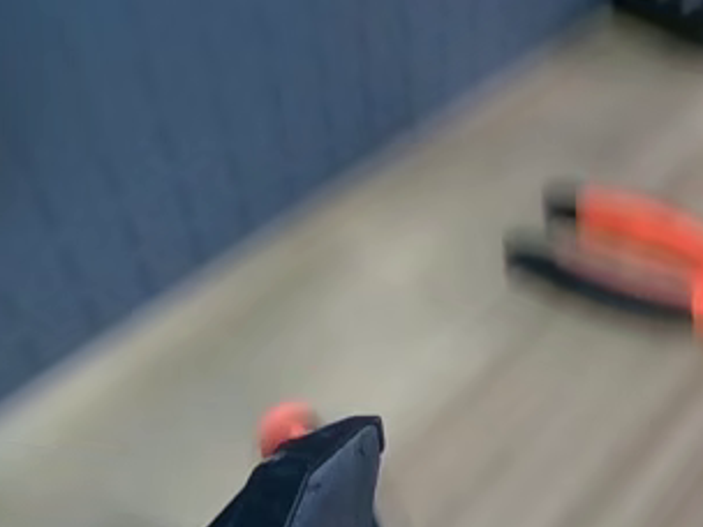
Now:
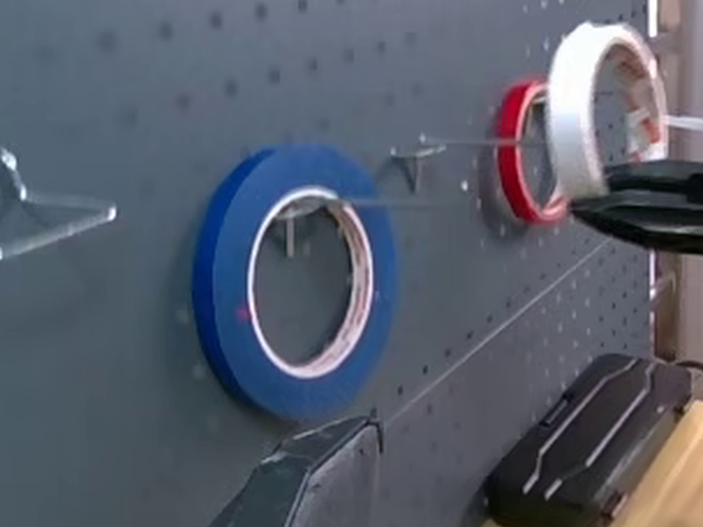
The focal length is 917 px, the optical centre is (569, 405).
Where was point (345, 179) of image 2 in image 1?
out of view
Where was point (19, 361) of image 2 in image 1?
out of view
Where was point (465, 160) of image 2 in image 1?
out of view
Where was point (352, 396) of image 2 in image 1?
out of view
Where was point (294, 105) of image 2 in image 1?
out of view
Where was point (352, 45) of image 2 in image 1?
out of view
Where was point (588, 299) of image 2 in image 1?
out of view
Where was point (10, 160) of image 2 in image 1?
out of view
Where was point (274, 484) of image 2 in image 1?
on the gripper
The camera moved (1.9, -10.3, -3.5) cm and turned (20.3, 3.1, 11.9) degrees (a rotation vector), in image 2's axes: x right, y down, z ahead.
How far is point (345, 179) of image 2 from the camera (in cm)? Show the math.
Same point in image 1: out of view, so can't triangulate
Estimated depth ≈ 40.2 cm
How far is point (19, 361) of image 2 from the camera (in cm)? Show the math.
Same point in image 1: out of view, so can't triangulate
Estimated depth ≈ 29.0 cm
